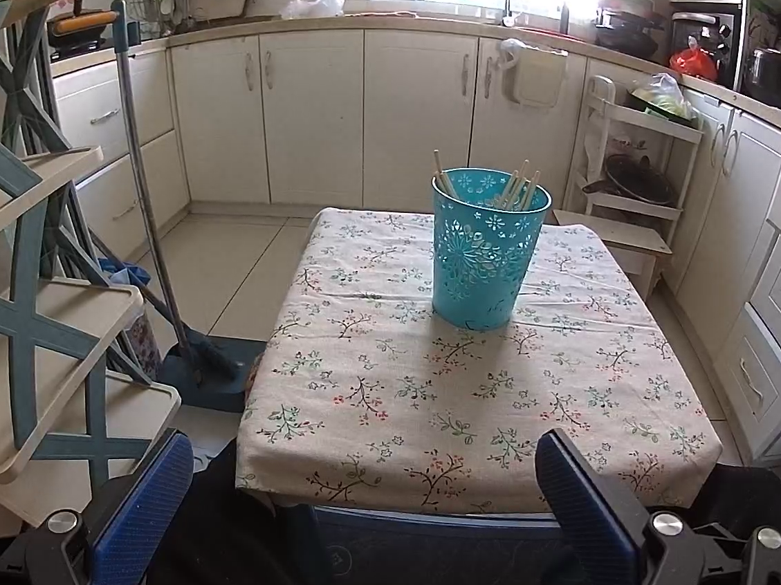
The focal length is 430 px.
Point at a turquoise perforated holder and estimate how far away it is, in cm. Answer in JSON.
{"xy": [484, 260], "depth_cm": 43.3}
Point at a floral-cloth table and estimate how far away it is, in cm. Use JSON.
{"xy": [476, 411], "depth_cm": 39.9}
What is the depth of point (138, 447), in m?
0.434
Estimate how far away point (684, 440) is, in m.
0.342
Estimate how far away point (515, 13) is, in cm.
142.6
